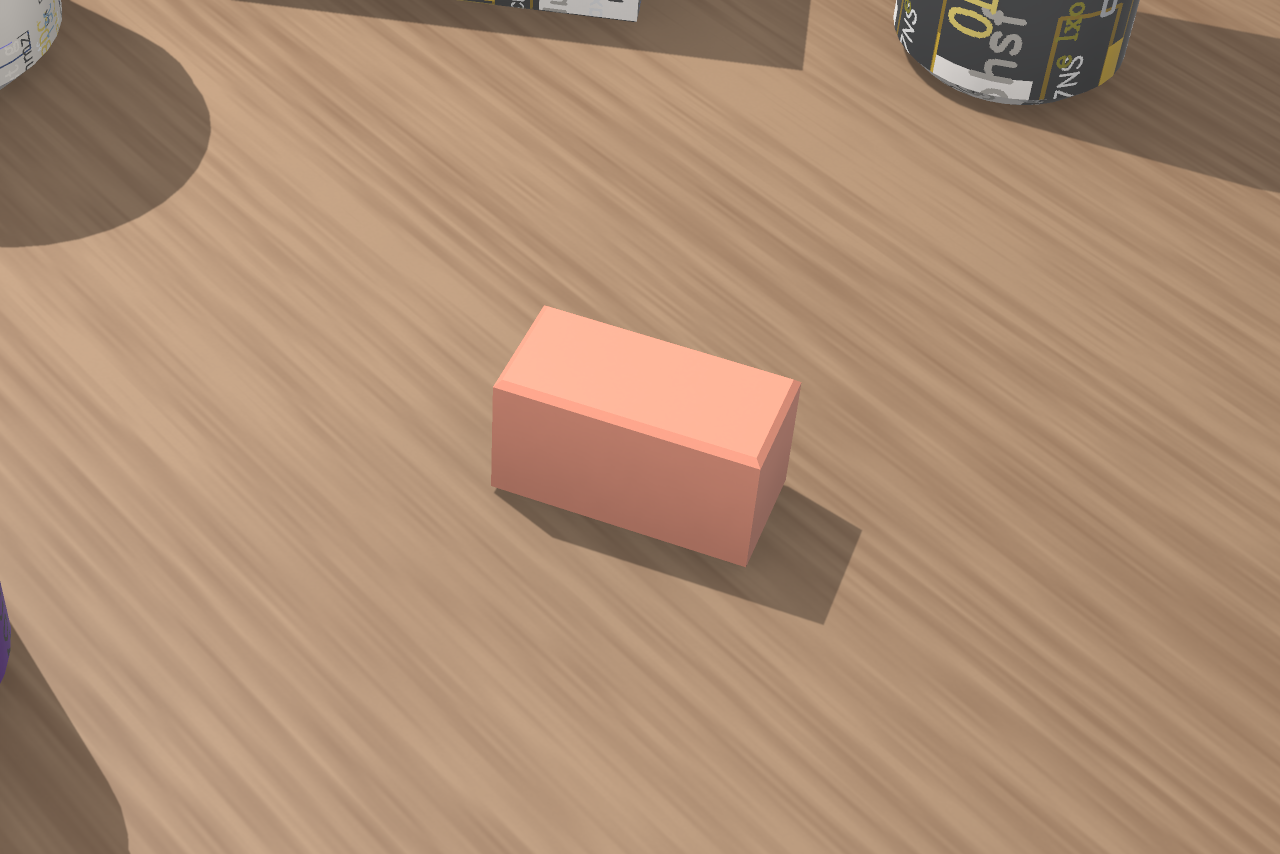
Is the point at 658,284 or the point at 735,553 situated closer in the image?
the point at 735,553

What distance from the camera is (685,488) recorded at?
415mm

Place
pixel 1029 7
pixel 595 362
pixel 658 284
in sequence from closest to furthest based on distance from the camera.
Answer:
pixel 595 362
pixel 658 284
pixel 1029 7

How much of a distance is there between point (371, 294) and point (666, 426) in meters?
0.10

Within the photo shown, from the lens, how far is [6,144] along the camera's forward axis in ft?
1.67

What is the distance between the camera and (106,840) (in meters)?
0.37

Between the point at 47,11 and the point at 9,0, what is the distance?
0.061 feet

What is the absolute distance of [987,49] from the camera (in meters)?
0.53

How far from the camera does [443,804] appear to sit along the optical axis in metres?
0.38

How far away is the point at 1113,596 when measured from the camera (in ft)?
1.40

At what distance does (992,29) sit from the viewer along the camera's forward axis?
525 mm

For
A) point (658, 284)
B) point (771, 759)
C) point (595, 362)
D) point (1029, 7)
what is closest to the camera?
point (771, 759)

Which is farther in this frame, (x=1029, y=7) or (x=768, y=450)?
(x=1029, y=7)

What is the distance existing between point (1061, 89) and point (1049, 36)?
18 millimetres

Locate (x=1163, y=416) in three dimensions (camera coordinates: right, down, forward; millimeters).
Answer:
(116, -2, 466)

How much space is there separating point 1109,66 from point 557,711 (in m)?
0.25

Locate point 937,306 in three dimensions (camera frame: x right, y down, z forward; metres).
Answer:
(0.069, -0.028, 0.487)

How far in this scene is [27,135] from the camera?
51.1cm

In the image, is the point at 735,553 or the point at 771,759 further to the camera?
the point at 735,553

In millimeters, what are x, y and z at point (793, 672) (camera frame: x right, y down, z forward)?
(30, 48, 408)

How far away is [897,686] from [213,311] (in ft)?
0.58

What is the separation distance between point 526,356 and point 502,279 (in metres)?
0.07

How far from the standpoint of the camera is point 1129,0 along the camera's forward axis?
52.9cm
